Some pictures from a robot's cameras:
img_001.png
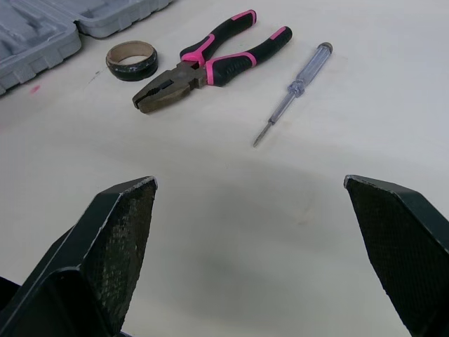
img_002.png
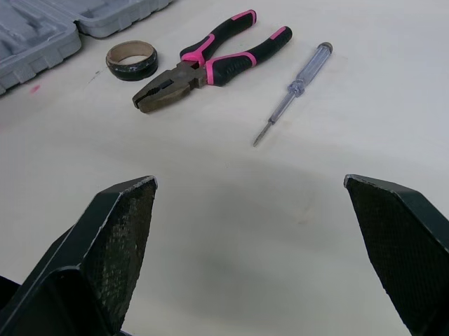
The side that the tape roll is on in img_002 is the left.
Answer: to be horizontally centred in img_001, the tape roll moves right.
